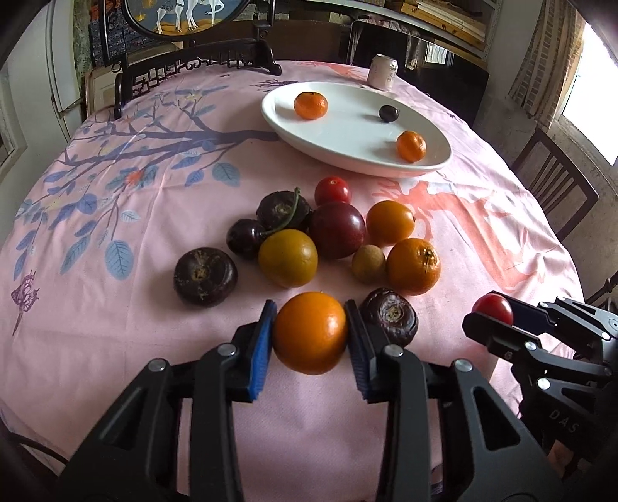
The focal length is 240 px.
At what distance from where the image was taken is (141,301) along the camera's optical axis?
0.132 metres

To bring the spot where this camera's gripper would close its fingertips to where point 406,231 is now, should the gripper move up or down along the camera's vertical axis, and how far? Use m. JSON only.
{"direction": "up", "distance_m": 0.045}

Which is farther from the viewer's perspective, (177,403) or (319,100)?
(319,100)

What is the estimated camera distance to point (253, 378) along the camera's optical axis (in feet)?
0.228

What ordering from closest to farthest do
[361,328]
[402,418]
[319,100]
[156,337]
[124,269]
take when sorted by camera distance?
1. [402,418]
2. [361,328]
3. [156,337]
4. [124,269]
5. [319,100]

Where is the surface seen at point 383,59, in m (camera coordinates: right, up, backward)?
(0.175, 0.435, -0.411)

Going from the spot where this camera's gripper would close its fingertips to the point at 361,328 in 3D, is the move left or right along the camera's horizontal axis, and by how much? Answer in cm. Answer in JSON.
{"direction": "right", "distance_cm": 2.2}

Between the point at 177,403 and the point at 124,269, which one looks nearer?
the point at 177,403

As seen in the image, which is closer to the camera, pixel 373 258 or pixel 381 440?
pixel 381 440

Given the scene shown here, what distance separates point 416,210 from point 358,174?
0.233 ft

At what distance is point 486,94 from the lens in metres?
0.981

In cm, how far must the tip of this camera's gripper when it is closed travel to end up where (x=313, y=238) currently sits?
4.7

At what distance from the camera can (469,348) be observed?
137 millimetres

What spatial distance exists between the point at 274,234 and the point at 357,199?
10.3 centimetres

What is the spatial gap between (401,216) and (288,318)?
0.377 feet

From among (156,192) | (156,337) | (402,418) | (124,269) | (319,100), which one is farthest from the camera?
(319,100)

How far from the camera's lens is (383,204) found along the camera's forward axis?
0.173 metres

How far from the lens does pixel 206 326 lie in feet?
0.432

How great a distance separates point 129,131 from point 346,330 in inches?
16.29

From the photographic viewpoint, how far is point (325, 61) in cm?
95.4

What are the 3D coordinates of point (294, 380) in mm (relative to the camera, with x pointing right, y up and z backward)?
(-8, -77, -119)

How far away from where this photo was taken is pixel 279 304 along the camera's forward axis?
148mm

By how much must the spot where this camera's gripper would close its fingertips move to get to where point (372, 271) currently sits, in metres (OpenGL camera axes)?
(0.042, 0.017, -0.022)

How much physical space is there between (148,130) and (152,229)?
219 mm

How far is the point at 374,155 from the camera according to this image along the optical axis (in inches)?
10.08

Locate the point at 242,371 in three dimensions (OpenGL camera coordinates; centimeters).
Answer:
(-2.3, -4.4, -7.1)

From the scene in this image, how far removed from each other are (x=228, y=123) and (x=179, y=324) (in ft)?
0.846
